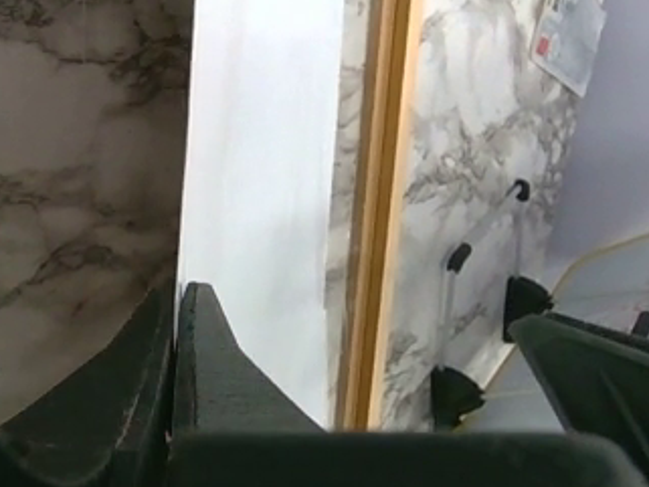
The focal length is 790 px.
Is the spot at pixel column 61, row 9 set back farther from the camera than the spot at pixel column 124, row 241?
No
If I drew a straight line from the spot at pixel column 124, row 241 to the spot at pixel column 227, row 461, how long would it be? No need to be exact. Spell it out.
Two hundred sixty-six millimetres
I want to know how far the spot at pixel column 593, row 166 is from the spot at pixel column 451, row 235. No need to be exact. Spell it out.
Three hundred three millimetres
